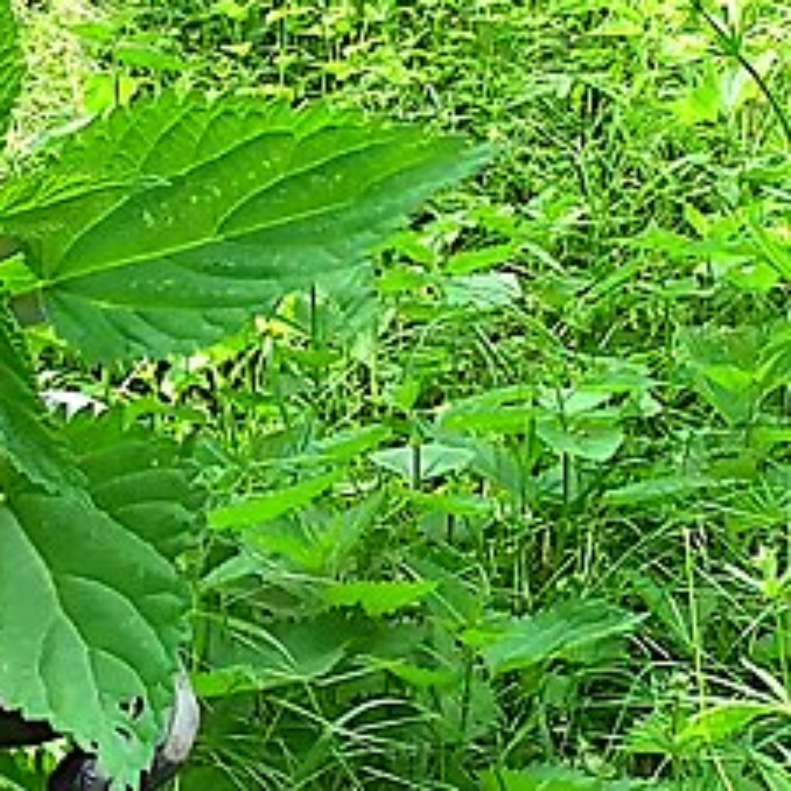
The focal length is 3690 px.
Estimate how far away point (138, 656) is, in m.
0.679
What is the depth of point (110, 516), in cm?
70.0
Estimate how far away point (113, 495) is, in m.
0.701
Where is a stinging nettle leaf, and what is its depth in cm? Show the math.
Position in the image: (222, 218)
Opposite edges: (43, 278), (460, 141)
Apparent size = √((460 - 43)² + (278 - 141)²) = 439 px
Real size ≈ 8.2 cm
Distance from the camera = focal length × real size / apparent size = 3690 × 8.2 / 439 = 68.9 cm
